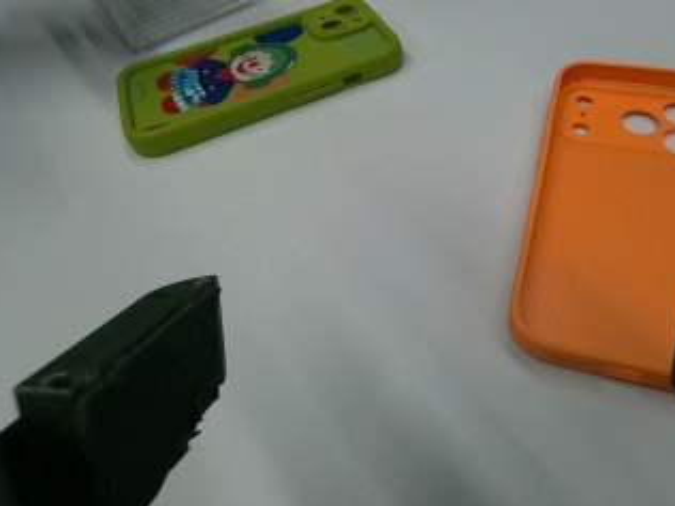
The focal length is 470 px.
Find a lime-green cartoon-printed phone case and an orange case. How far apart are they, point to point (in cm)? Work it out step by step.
Lime-green cartoon-printed phone case: pixel (199, 90), depth ≈ 24.7 cm
Orange case: pixel (635, 229), depth ≈ 17.9 cm
Gap across the image ≈ 21.3 cm
Depth gap = 24.7 - 17.9 = 6.8 cm
Total distance = sqrt(gap across the image^2 + depth gap^2) = sqrt(21.3^2 + 6.8^2) = 22.4 cm
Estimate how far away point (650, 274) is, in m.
0.167
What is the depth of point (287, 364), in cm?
16.3
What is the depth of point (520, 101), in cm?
23.4
